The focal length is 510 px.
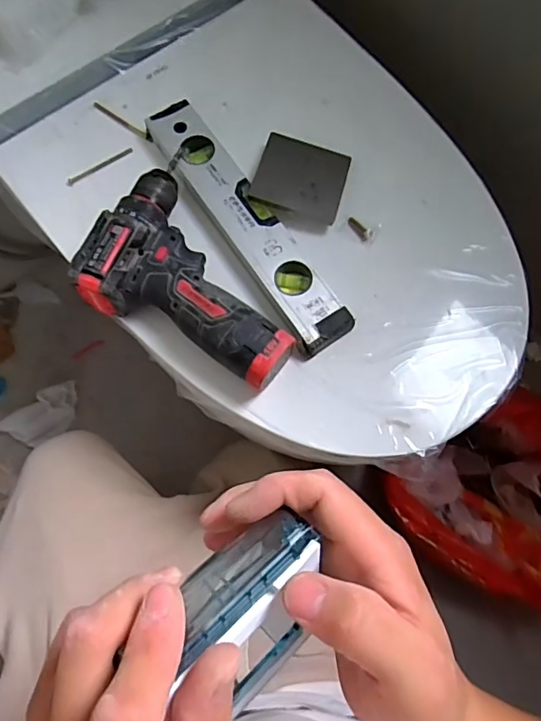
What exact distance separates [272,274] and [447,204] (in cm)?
19.5

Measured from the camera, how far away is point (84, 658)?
0.19m

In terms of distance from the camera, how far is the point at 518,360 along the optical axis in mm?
445

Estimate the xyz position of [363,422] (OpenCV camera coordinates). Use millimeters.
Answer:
(82, 54, 444)

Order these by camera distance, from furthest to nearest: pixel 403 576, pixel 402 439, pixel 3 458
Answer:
pixel 3 458, pixel 402 439, pixel 403 576

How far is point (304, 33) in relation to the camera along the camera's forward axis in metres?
0.57

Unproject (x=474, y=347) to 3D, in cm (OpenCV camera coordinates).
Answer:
(18.3, -1.2, 45.3)

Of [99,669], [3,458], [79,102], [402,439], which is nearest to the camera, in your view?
[99,669]

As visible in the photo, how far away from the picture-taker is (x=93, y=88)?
0.54 m

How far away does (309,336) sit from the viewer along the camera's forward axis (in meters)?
0.44

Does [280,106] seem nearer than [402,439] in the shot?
No

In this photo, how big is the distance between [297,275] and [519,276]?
0.688 feet

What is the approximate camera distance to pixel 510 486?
0.74 m

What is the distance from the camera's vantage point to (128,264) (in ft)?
1.41

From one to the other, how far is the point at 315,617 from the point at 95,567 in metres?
0.36

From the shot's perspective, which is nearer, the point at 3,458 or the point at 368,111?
the point at 368,111

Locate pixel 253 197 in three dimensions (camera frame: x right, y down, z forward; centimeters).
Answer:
(-1.6, -15.4, 48.5)

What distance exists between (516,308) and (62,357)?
752 mm

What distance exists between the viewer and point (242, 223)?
47.5 centimetres

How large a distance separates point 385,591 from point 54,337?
2.774 feet

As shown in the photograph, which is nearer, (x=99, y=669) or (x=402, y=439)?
(x=99, y=669)

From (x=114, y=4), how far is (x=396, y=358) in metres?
0.50

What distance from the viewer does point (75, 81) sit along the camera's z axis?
54.5 cm
